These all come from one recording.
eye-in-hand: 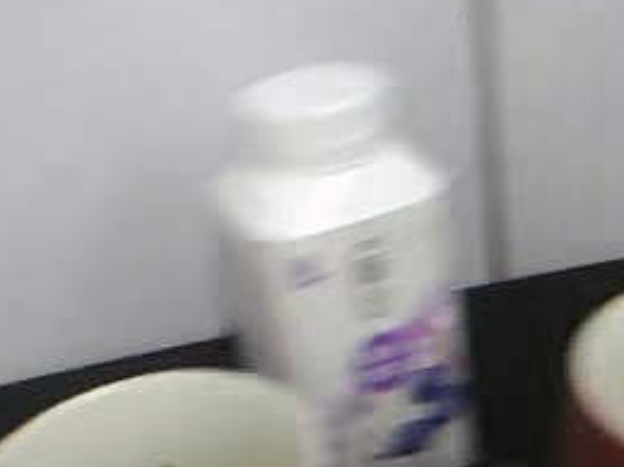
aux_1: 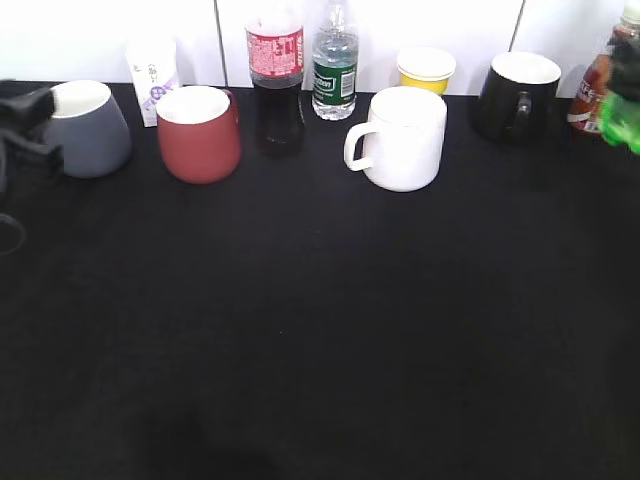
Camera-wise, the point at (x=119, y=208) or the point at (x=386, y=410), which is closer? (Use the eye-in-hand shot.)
point at (x=386, y=410)
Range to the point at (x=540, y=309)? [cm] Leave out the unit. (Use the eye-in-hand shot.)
41.6
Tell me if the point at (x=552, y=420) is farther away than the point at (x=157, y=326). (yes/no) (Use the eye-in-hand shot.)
No.
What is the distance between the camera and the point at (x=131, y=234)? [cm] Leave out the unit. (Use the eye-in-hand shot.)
41.2
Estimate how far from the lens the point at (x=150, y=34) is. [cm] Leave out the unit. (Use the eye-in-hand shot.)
38.3
